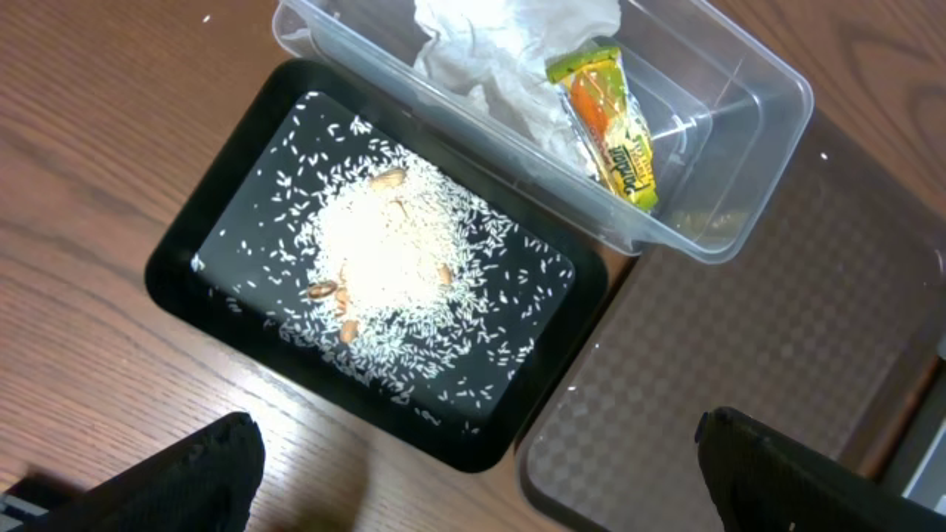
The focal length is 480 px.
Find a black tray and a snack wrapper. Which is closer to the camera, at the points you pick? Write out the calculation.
Black tray: pixel (470, 449), depth ~ 37.3 cm
Snack wrapper: pixel (586, 74), depth ~ 32.9 cm
Depths: 32.9 < 37.3
Closer to the camera: snack wrapper
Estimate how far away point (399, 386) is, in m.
0.366
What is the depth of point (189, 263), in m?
0.333
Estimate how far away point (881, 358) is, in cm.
44.8
